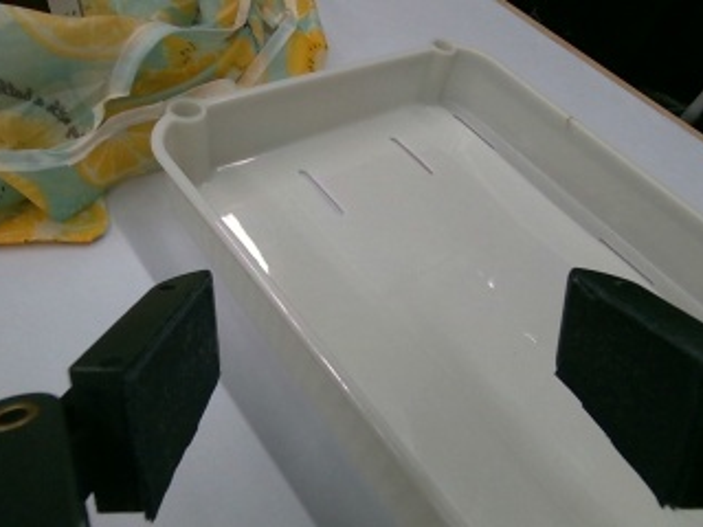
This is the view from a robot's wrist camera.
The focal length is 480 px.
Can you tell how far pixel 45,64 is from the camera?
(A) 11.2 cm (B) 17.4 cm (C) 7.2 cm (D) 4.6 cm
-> B
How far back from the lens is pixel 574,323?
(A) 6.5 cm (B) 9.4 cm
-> B
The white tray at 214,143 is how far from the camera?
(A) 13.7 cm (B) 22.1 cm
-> B
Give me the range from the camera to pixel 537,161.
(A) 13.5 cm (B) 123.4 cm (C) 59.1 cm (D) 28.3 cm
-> D
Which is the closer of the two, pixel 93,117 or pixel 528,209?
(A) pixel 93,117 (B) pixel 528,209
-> A
